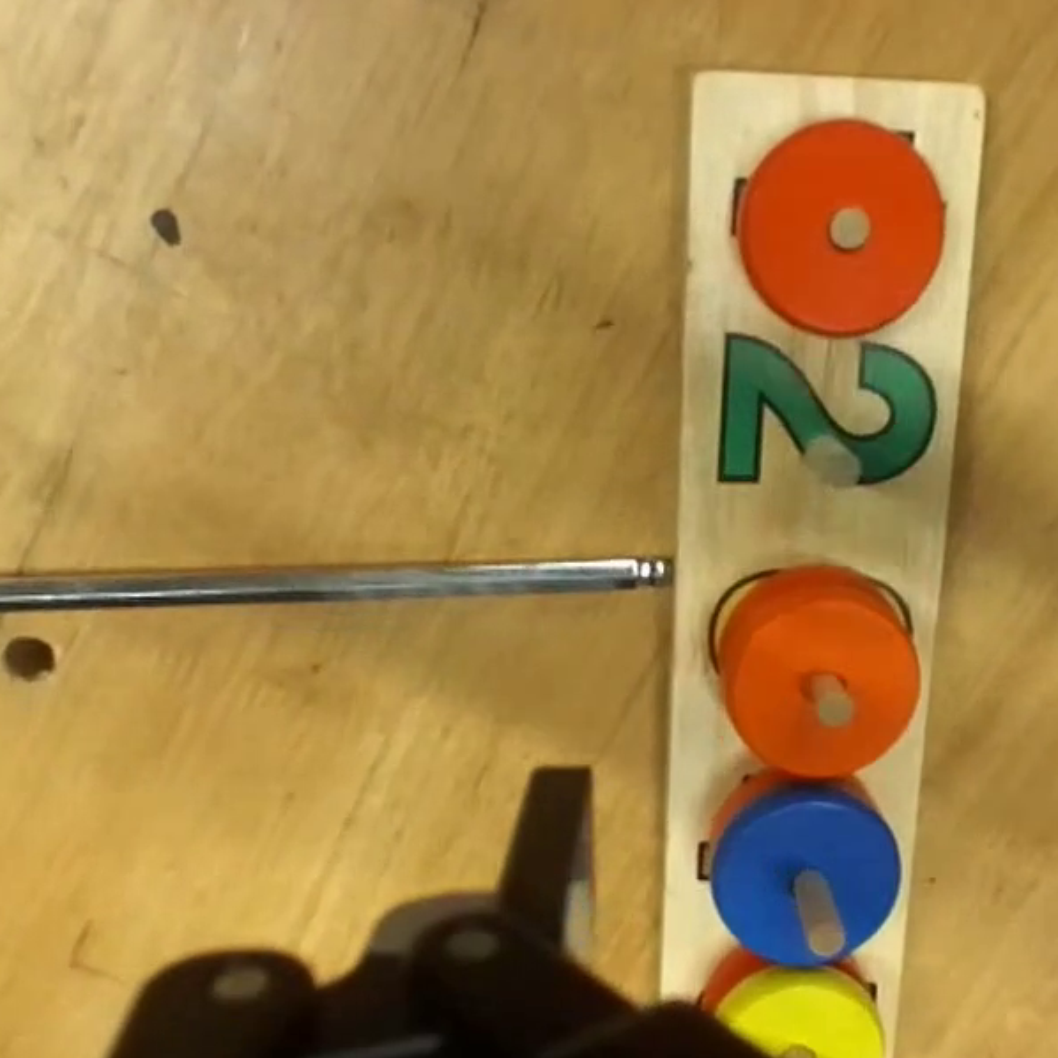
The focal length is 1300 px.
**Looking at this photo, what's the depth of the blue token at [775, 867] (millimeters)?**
Depth: 257 mm.

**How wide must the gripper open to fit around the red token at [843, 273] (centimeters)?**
I'd estimate 3.7 cm.

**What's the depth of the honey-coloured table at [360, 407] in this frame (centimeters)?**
24.9 cm from the camera.

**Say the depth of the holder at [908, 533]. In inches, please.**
Close to 10.1 in.

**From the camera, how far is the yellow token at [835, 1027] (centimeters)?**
It's about 27.7 cm away.

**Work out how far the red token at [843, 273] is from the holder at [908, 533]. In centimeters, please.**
Close to 5.4 cm.

